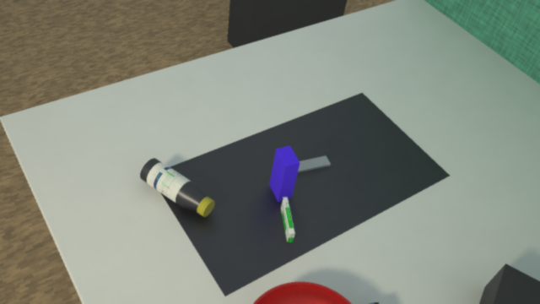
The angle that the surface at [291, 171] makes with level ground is 90 deg.
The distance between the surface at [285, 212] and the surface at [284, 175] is 2.4 inches.
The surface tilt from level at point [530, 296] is 0 deg.
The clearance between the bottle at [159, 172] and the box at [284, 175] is 4.3 inches.
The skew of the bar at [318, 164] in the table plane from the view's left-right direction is 21 deg.
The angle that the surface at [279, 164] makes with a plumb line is 1 deg.
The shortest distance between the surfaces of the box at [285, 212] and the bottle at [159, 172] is 4.4 inches.
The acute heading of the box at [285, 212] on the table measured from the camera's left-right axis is 82 deg.
